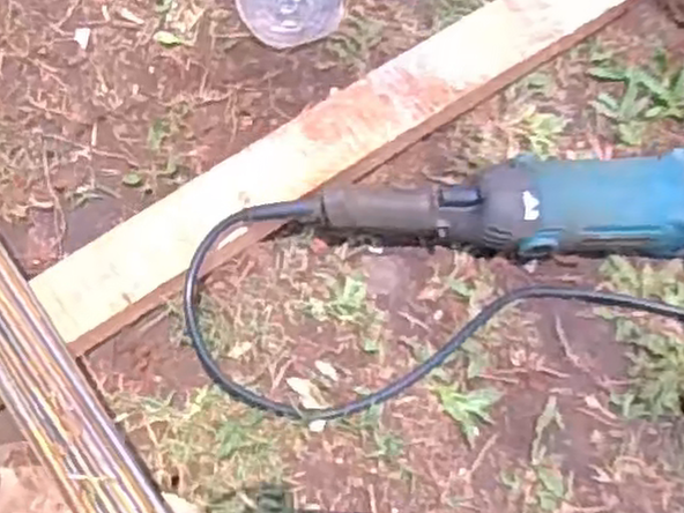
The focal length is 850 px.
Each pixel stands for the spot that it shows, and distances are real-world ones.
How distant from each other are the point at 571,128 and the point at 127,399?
0.403 meters

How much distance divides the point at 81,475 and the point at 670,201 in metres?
0.439

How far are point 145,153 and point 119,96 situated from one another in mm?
58

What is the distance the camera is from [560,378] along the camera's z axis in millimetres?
638

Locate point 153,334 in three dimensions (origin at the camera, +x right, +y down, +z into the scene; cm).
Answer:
(-13.7, 5.6, 59.4)

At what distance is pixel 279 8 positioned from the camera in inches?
28.24

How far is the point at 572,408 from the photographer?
2.066 feet

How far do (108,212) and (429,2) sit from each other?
32.6cm

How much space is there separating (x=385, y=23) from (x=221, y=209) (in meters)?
0.236

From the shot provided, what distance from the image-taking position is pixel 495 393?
24.43 inches

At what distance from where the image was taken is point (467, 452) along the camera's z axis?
600mm

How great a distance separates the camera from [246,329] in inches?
23.81

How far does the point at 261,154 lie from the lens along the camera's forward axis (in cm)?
62.2

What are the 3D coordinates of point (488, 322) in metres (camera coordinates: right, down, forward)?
(0.097, 0.047, 0.639)

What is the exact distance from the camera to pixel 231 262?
0.619 meters

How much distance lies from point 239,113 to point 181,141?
0.173 feet

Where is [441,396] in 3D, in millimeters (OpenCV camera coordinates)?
(62, 96, 609)

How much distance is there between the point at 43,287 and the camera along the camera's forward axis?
0.561 metres
